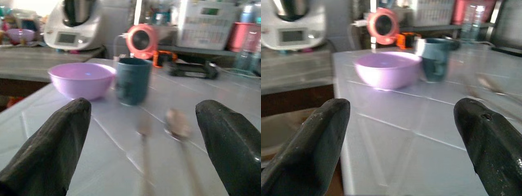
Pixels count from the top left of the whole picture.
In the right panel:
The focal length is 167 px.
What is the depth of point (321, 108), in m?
0.08
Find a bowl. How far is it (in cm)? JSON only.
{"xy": [387, 69], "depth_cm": 31.6}
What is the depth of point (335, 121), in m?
0.08
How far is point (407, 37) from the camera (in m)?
0.74
